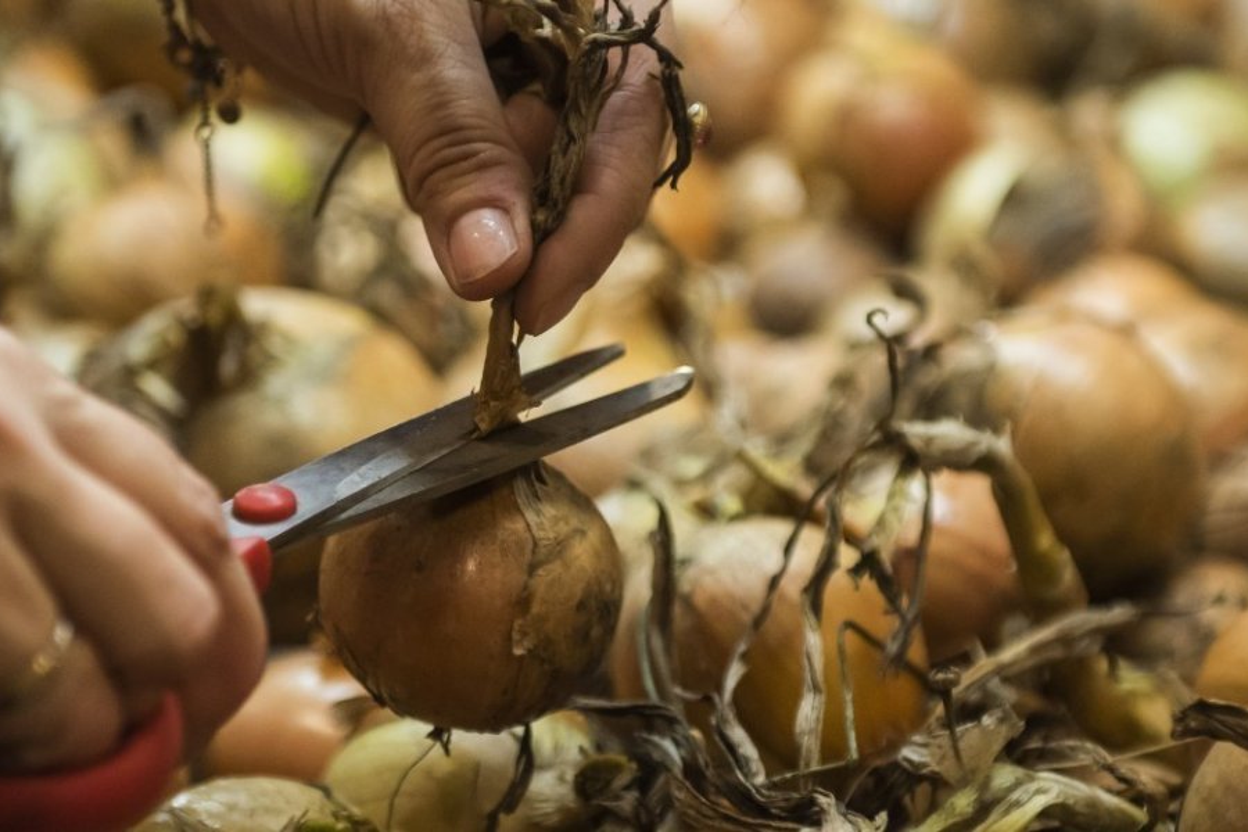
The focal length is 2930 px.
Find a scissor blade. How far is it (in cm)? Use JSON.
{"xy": [398, 451], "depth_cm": 58.1}
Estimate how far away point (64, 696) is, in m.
0.48
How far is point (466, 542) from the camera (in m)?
0.58
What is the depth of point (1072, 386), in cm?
70.7
